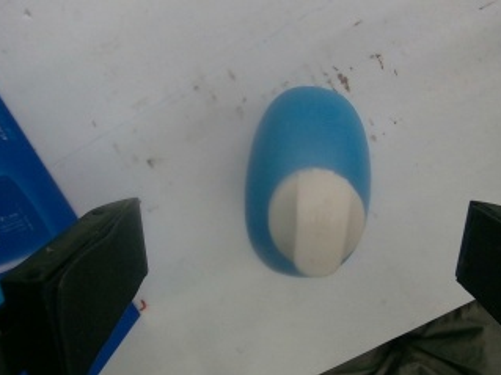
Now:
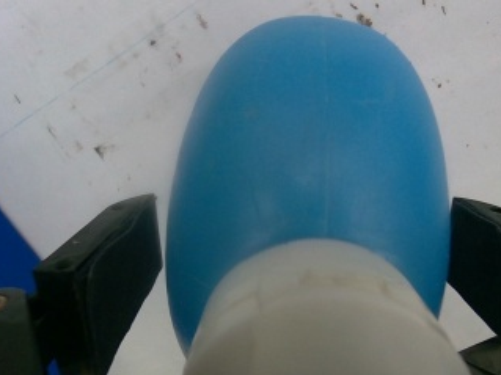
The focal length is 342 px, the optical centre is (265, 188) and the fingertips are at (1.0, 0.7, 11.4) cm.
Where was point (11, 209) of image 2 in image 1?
[78, 206]
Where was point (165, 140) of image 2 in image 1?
[200, 156]
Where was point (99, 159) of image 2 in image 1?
[150, 168]
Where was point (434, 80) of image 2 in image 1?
[391, 119]
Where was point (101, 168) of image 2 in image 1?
[150, 176]
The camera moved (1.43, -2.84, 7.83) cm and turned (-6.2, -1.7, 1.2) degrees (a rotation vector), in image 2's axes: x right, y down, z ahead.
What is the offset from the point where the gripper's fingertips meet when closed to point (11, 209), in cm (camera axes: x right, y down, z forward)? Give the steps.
In image 1: (78, 206)
Lens distortion: small
Without the rotation = (78, 206) rotated by (6.2, 1.7, -1.2) degrees = (91, 173)
Shift in x = 91 - 11 = 80 px
Pixels from centre = 91 - 265 = -174 px
Depth = (focal length * move right - pixels from centre * move ahead) / shift = (342 * 1.43 - (-174) * 7.83) / 80 = (489.06 - (-1362.42)) / 80 = 1851.48 / 80 = 23.1 cm
Right of the camera ≈ -17.4 cm
Down from the camera ≈ 1.4 cm
From the fingertips = (right, down, depth) - fingertips = (-17.4, 1.4, 23.1) - (1.0, 0.7, 11.4) = (-18.4, 0.7, 11.7) cm
If I closed now, would that point be between the fingertips? no
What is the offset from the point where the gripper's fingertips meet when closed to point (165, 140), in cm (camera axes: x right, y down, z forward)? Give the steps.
In image 1: (200, 156)
Lens distortion: small
Without the rotation = (200, 156) rotated by (6.2, 1.7, -1.2) degrees = (208, 120)
Shift in x = 208 - 165 = 43 px
Pixels from centre = 208 - 265 = -57 px
Depth = (focal length * move right - pixels from centre * move ahead) / shift = (342 * 1.43 - (-57) * 7.83) / 43 = (489.06 - (-446.31)) / 43 = 935.37 / 43 = 21.8 cm
Right of the camera = (x - centre x) * depth / focal length = (165 - 265) * 21.8 / 342 = -6.4 cm
Down from the camera = (y - centre y) * depth / focal length = (140 - 188) * 21.8 / 342 = -3.1 cm
From the fingertips = (right, down, depth) - fingertips = (-6.4, -3.1, 21.8) - (1.0, 0.7, 11.4) = (-7.4, -3.8, 10.4) cm
If I closed now, would that point be between the fingertips? no
